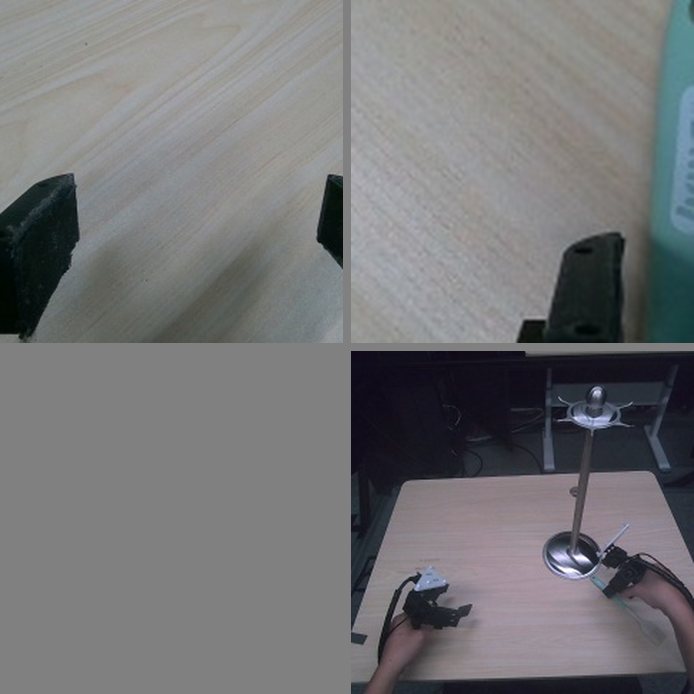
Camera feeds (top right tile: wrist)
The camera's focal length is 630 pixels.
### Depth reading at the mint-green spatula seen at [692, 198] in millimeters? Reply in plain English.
Looks like 105 millimetres.

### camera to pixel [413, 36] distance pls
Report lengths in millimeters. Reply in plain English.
Approximately 123 millimetres.

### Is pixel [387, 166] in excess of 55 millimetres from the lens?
yes

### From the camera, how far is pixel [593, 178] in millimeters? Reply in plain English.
Roughly 114 millimetres from the viewpoint.

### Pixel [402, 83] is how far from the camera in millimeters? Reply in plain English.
About 123 millimetres.

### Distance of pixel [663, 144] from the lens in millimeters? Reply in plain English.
108 millimetres or so.

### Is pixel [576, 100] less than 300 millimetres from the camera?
yes

